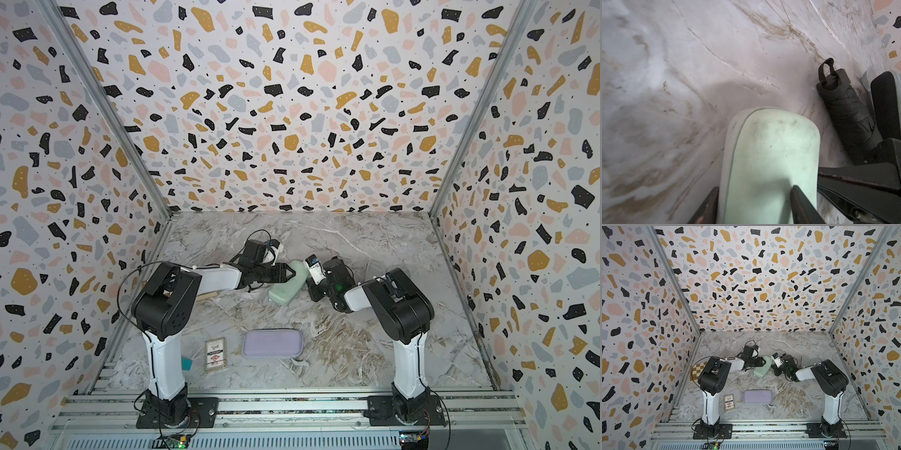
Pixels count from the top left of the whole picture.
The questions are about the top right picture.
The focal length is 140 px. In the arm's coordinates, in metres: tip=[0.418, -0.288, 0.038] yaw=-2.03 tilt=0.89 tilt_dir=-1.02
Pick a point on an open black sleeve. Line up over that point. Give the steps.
Open black sleeve: pixel (893, 107)
Spot straight below the gripper: (758, 192)
Error right in the picture ≈ 0.257 m
Error up in the picture ≈ 0.096 m
Picture right, in the arm's axes = (cos(yaw), sin(yaw)) = (cos(-2.03), sin(-2.03)) = (-0.443, -0.896)
Picture up, in the arm's axes = (-sin(yaw), cos(yaw)) = (0.896, -0.443)
Move = error right · picture right + error up · picture up = 0.257 · (-0.443, -0.896) + 0.096 · (0.896, -0.443) = (-0.028, -0.273) m
New position = tip + move = (0.418, -0.288) + (-0.028, -0.273) = (0.390, -0.561) m
Distance to move = √((-0.028)² + (-0.273)²) = 0.274 m
Lined up already (within 0.02 m)? 0.274 ≥ 0.02, so no
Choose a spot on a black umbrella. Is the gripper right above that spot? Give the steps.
Black umbrella: pixel (845, 109)
Spot straight below the gripper: (758, 192)
Error right in the picture ≈ 0.137 m
Error up in the picture ≈ 0.078 m
Picture right, in the arm's axes = (cos(yaw), sin(yaw)) = (cos(-2.03), sin(-2.03)) = (-0.443, -0.896)
Picture up, in the arm's axes = (-sin(yaw), cos(yaw)) = (0.896, -0.443)
Move = error right · picture right + error up · picture up = 0.137 · (-0.443, -0.896) + 0.078 · (0.896, -0.443) = (0.009, -0.157) m
New position = tip + move = (0.418, -0.288) + (0.009, -0.157) = (0.427, -0.445) m
Distance to move = √(0.009² + (-0.157)²) = 0.157 m
Lined up (within 0.02 m)? 0.157 ≥ 0.02, so no
